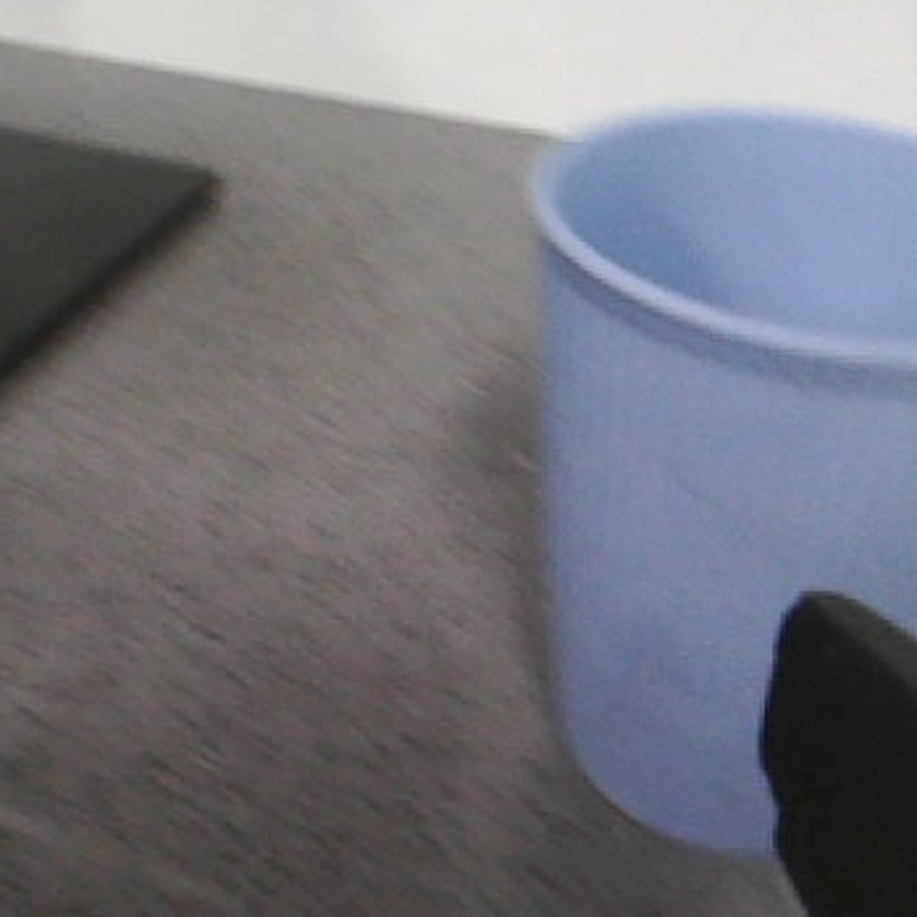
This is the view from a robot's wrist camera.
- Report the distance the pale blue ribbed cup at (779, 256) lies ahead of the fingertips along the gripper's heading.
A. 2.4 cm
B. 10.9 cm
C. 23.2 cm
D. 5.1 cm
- B
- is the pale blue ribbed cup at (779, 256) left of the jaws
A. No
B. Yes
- A
